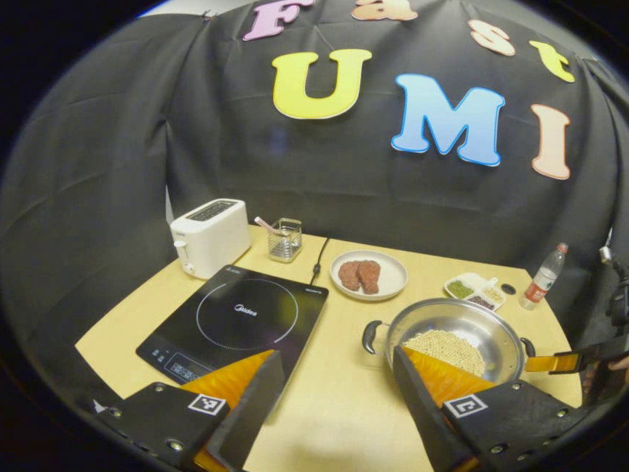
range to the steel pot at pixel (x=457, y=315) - 41.1cm
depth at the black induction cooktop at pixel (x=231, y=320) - 42.1cm
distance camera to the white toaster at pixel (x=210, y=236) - 56.1cm
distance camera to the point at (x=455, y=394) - 7.1cm
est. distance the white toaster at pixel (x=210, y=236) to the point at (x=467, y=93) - 90.8cm
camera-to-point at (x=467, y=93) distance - 48.4cm
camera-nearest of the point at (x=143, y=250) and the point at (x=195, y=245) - The point at (x=195, y=245)
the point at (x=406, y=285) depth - 59.5cm
